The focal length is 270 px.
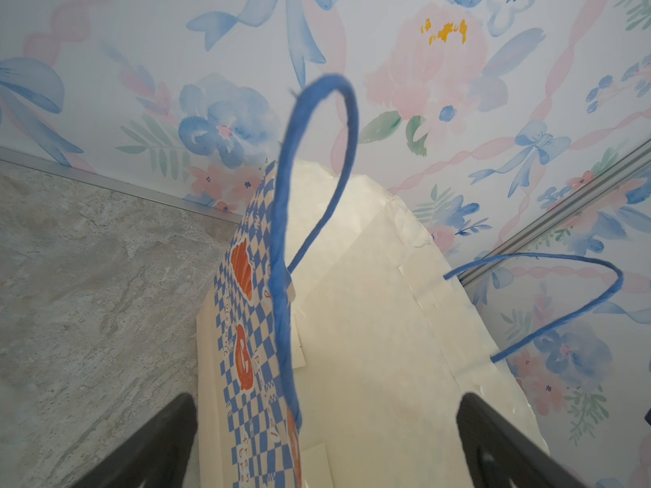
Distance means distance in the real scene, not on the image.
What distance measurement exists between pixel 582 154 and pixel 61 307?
3.129 feet

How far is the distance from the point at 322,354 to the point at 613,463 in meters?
0.689

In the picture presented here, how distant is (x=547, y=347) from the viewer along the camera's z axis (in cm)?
68.6

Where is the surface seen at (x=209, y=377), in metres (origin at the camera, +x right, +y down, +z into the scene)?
(-0.126, 0.136, 0.296)

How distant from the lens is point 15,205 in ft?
1.160

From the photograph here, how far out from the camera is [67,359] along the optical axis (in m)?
0.294

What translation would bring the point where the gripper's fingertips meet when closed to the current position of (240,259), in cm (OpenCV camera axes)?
(-7.4, -4.1, 14.4)

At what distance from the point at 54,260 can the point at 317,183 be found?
34.4 cm

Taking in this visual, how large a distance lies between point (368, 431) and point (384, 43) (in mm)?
480

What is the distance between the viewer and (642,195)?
599 millimetres

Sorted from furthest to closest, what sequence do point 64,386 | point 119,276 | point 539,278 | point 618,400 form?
point 539,278, point 618,400, point 119,276, point 64,386

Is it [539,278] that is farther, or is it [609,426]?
[539,278]

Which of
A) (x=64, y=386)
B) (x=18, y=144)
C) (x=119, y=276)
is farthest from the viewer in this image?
(x=18, y=144)

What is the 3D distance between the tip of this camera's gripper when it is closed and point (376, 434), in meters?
0.267

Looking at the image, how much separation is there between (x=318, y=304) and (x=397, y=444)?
0.187 meters

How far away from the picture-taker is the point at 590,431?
58.6 cm

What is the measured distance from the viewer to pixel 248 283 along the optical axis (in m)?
0.213

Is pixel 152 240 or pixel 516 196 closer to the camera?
pixel 152 240

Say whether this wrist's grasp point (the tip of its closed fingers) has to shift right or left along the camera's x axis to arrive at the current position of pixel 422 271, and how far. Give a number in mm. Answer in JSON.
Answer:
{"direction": "right", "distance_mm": 99}

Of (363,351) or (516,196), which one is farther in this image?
(516,196)

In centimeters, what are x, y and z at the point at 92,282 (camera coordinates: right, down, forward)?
(-29.3, 4.6, 34.8)

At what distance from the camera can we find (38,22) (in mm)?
320

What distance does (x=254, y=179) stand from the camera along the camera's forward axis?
1.683 feet

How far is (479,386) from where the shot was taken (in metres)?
0.227

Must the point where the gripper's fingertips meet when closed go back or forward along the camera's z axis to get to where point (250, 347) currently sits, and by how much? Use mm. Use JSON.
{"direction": "forward", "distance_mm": 114}

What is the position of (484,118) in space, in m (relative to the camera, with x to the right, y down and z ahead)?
(0.295, -0.215, 0.503)

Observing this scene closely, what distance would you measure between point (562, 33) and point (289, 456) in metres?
0.625
